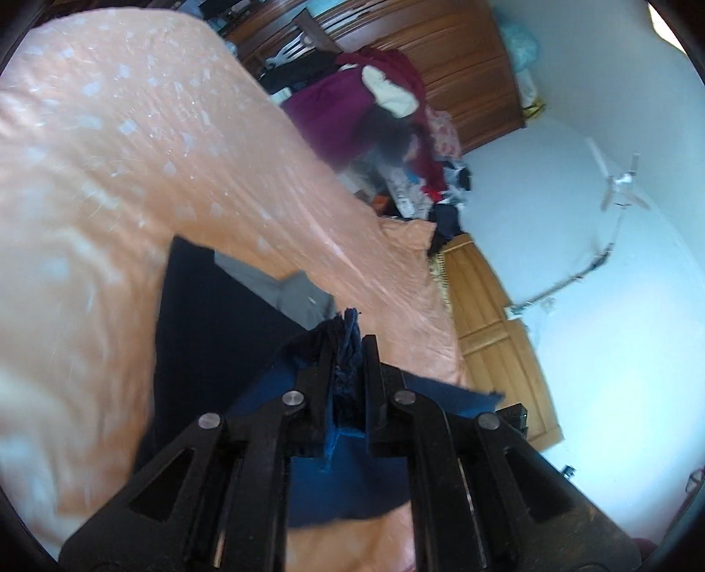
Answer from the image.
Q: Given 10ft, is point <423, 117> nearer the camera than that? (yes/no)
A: Yes.
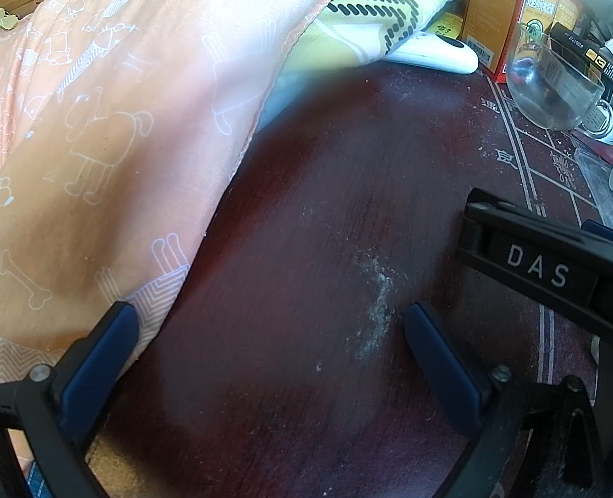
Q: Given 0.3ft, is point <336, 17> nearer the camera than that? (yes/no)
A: No.
